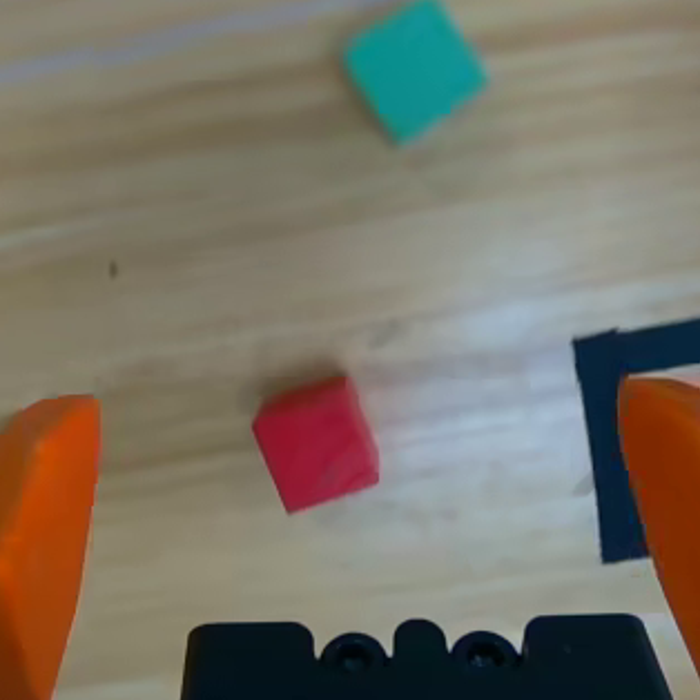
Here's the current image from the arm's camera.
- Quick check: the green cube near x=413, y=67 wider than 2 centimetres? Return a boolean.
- true
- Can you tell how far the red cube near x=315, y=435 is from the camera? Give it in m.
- About 0.348 metres from the camera.
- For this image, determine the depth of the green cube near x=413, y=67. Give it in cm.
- About 32.0 centimetres from the camera.
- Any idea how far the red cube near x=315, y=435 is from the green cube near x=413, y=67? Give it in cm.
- Just about 14.4 centimetres.
